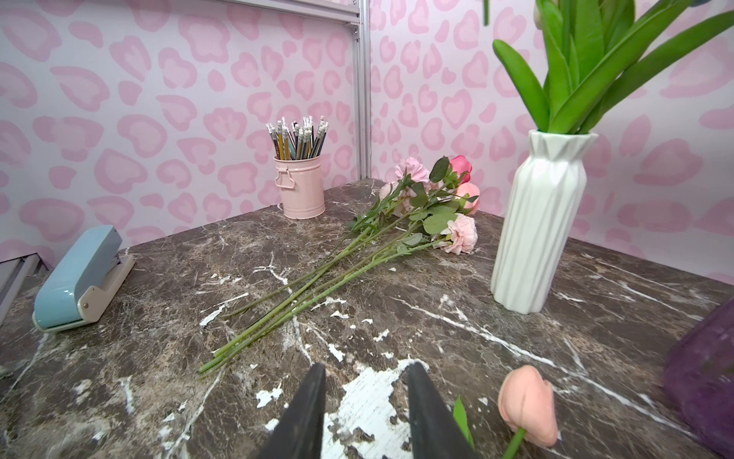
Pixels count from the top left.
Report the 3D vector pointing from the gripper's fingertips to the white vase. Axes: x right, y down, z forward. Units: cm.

[16.8, -9.0, 13.9]

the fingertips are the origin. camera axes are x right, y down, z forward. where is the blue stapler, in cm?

[-31.8, 1.6, 18.6]

